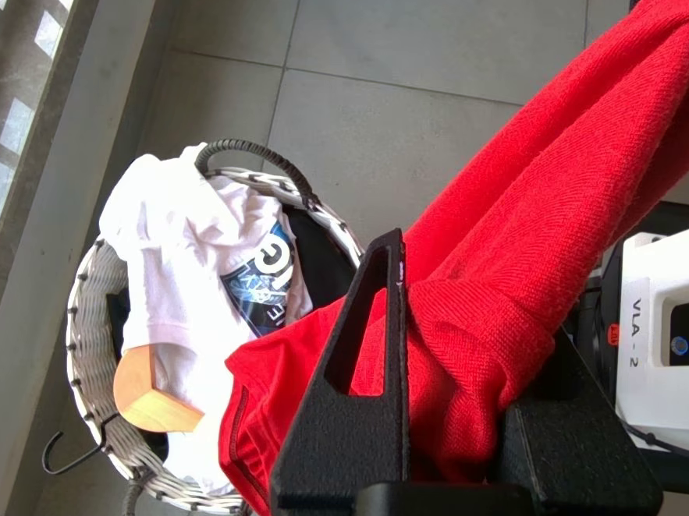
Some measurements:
[request] Looking at this photo, is the laundry basket at <88, 346> or the surface at <230, 40> farther from where the picture was taken? Answer in JSON.
[reply] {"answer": "surface at <230, 40>"}
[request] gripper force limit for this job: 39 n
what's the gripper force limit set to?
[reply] the gripper force limit is 39 n.
[request] Which lies at the greater depth: the surface at <676, 467> or the surface at <488, 118>? Answer in JSON.
[reply] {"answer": "surface at <488, 118>"}
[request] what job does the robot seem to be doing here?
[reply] handling laundry at a basket
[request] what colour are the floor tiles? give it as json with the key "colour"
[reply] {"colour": "grey"}
[request] whats closer to the camera the surface at <76, 258> or the surface at <282, 20>
Answer in JSON.
[reply] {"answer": "surface at <76, 258>"}
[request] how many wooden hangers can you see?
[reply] there is one wooden hanger.
